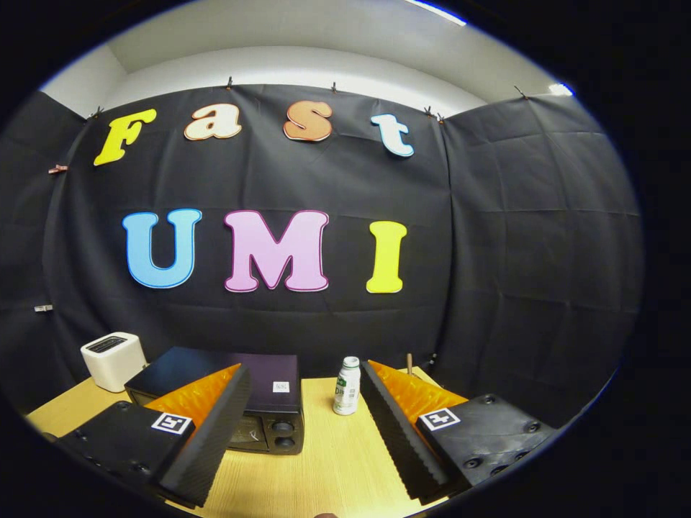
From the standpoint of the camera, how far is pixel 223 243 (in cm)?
72.2

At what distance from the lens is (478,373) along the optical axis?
2.691 ft

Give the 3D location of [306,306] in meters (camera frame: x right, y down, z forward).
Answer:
(-0.136, 0.194, 0.809)

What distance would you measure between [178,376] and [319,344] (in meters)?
0.573

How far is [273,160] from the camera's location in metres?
0.792

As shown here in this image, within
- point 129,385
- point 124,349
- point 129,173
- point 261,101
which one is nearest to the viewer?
point 129,385

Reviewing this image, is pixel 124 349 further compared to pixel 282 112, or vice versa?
pixel 282 112

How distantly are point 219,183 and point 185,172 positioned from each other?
156mm

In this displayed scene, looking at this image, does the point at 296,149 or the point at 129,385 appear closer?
the point at 129,385

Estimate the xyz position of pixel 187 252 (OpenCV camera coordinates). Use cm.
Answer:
(-53.3, -3.0, 67.4)

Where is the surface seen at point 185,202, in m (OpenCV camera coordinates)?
(-0.559, -0.243, 0.678)

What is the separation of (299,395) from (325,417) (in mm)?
231

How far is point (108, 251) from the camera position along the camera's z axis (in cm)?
54.4

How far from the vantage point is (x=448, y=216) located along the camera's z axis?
107.2cm

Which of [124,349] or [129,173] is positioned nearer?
[124,349]

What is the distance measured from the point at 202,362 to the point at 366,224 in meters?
0.761

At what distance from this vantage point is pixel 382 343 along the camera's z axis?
2.996 ft

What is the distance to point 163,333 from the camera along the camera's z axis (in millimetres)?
615

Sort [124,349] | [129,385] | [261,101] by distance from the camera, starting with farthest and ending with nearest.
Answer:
[261,101] > [124,349] > [129,385]

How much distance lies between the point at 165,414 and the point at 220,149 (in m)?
0.969

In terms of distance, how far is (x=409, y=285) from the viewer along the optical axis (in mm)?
967

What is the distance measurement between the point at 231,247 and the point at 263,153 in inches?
16.99

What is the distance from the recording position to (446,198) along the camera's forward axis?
108.2 cm
